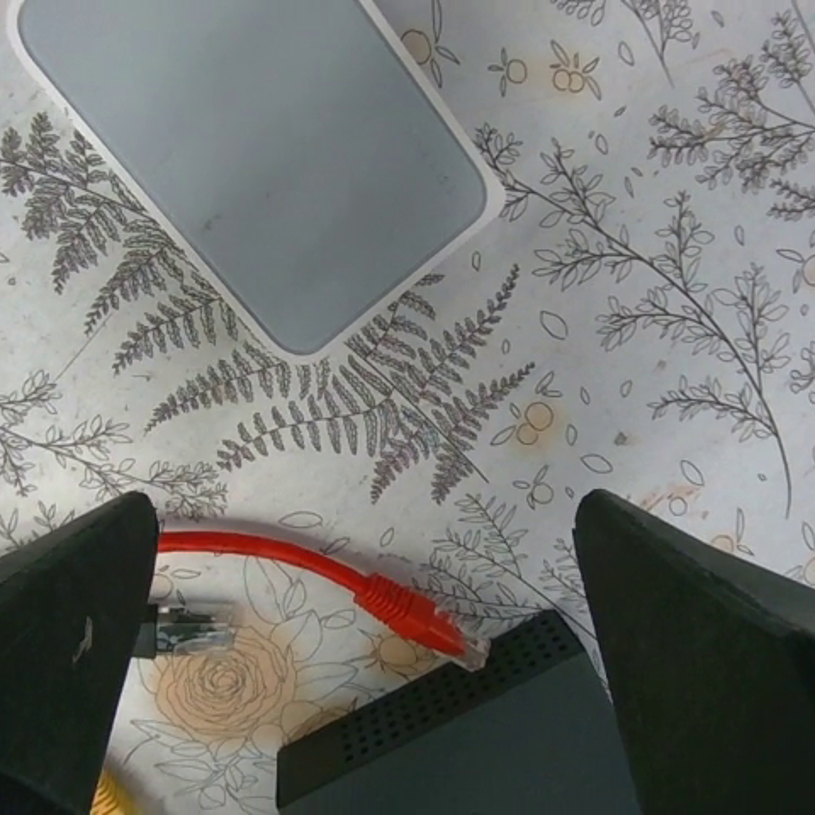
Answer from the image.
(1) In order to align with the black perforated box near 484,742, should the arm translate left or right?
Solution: Right
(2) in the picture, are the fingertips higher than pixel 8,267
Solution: No
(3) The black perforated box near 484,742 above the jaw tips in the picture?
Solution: No
